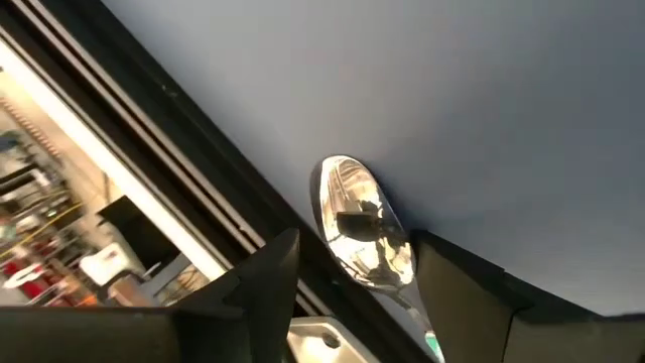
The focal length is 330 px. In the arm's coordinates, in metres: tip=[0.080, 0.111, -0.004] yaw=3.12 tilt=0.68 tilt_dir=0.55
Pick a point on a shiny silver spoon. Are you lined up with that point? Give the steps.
Shiny silver spoon: at (364, 234)
Going straight down, the gripper lands at: (355, 241)
Gap right in the image ≈ 0.003 m
Gap up in the image ≈ 0.005 m
Image right, in the arm's axes = (cos(yaw), sin(yaw)) = (cos(3.12), sin(3.12)) = (-1.000, 0.022)
Image up, in the arm's axes = (-sin(yaw), cos(yaw)) = (-0.022, -1.000)
Move = gap right × image right + gap up × image up = 0.003 × (-1.000, 0.022) + 0.005 × (-0.022, -1.000) = (-0.003, -0.005) m
Target = tip + move = (0.080, 0.111) + (-0.003, -0.005) = (0.077, 0.106) m
Length of the move = √((-0.003)² + (-0.005)²) = 0.006 m
Lined up (within 0.02 m)? 0.006 < 0.02, so yes
